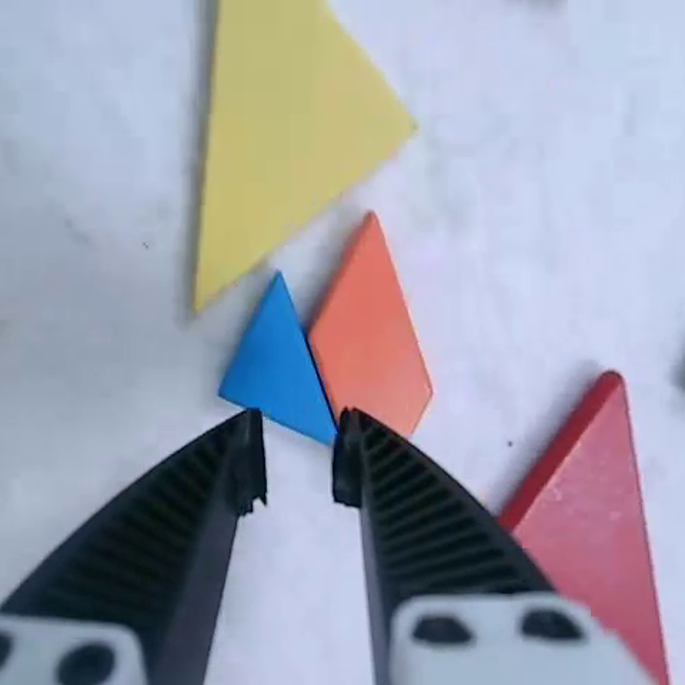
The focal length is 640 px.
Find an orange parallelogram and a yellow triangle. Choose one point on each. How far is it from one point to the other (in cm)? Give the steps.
Orange parallelogram: pixel (368, 336), depth ≈ 15.1 cm
Yellow triangle: pixel (281, 136), depth ≈ 14.4 cm
Gap in the image plane ≈ 4.9 cm
Depth gap = 15.1 - 14.4 = 0.7 cm
Straight-line distance = sqrt(gap in the image plane^2 + depth gap^2) = sqrt(4.9^2 + 0.7^2) = 4.9 cm
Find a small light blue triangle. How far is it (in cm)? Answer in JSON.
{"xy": [277, 368], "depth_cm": 15.2}
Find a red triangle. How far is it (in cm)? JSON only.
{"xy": [594, 515], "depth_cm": 15.6}
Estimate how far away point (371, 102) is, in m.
0.143
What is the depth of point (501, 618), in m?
0.074
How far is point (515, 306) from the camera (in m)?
0.156
